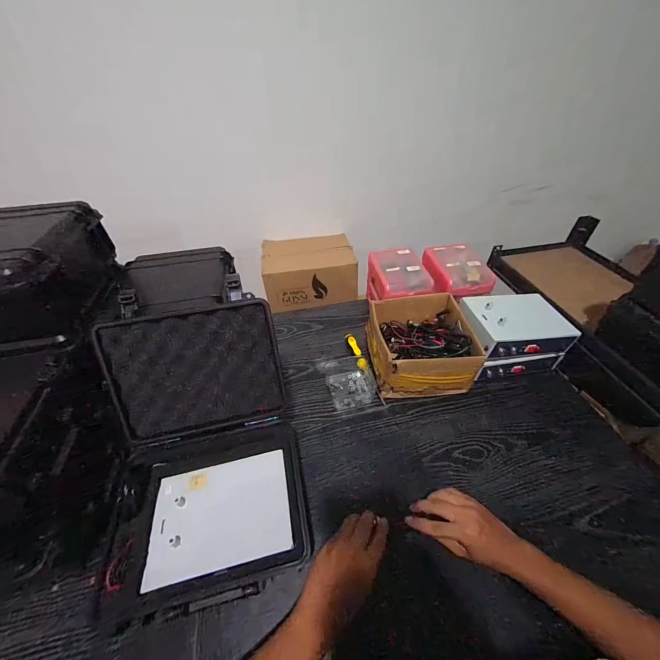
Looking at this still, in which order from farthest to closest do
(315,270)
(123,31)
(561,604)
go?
(315,270), (123,31), (561,604)

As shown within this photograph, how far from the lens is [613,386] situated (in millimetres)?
644

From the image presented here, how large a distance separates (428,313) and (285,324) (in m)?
0.39

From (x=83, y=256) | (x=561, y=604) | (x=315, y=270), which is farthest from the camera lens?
(x=315, y=270)

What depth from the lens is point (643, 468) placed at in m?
0.58

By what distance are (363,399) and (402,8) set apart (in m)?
1.07

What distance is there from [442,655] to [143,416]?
575mm

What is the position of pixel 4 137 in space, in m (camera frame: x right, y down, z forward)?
(-0.572, -0.339, 0.502)

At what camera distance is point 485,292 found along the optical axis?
30.71 inches

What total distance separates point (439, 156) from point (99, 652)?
1.31m

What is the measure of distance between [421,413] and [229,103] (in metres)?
0.89

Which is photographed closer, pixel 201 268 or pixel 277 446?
pixel 277 446

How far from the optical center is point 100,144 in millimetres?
633

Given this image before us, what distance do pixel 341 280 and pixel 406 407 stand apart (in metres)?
0.59

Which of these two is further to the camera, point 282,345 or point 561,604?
point 282,345

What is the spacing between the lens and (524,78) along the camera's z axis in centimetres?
69.6

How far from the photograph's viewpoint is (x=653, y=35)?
0.48 m

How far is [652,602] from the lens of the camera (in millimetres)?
583

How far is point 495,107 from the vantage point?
770mm

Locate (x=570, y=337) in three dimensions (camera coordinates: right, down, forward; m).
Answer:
(0.528, 0.016, 0.628)

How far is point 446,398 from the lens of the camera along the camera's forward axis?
0.65m

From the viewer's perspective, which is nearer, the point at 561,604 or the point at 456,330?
the point at 561,604

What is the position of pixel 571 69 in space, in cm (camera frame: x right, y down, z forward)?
(52.7, -56.9, 62.2)
